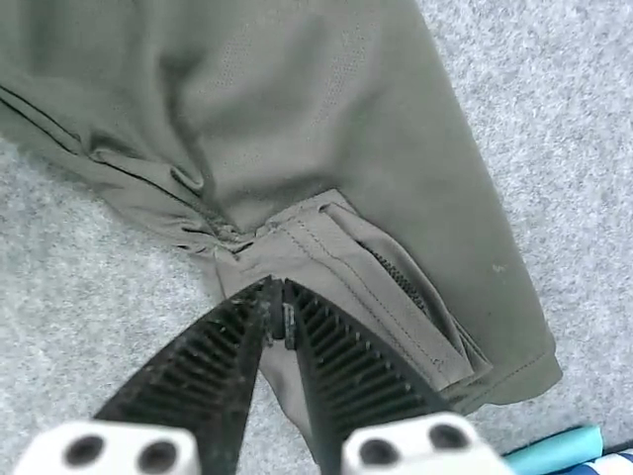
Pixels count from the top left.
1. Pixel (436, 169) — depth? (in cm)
Its depth is about 19.1 cm.
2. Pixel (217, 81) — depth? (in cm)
Its depth is about 17.8 cm.
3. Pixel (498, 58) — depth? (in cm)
Its depth is about 18.6 cm.
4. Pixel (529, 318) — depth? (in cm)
Its depth is about 21.2 cm.
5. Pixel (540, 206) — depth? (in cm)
Its depth is about 20.8 cm.
